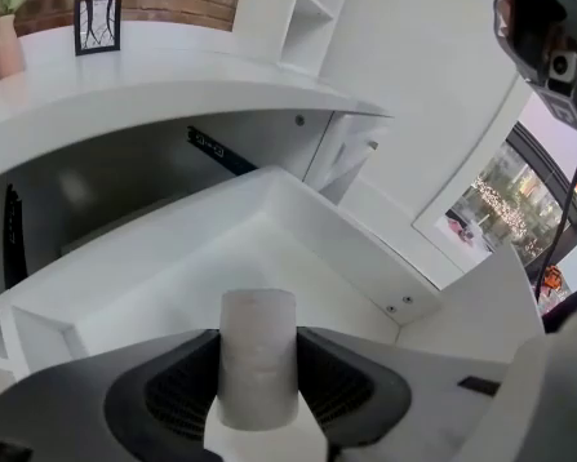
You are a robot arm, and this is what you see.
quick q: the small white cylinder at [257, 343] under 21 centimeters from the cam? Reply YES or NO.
YES.
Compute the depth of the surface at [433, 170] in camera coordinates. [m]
~0.847 meters.
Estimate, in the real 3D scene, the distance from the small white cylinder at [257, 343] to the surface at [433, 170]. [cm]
~110.4 centimeters.
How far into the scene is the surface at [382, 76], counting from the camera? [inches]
~30.1 inches.
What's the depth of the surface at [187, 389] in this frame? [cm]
~6.9 centimeters.
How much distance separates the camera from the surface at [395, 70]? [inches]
~28.7 inches.
